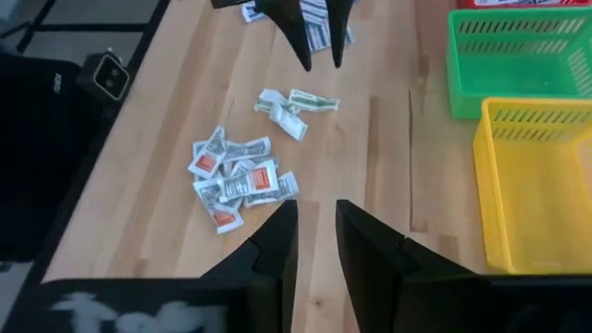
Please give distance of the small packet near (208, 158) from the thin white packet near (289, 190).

9.9 cm.

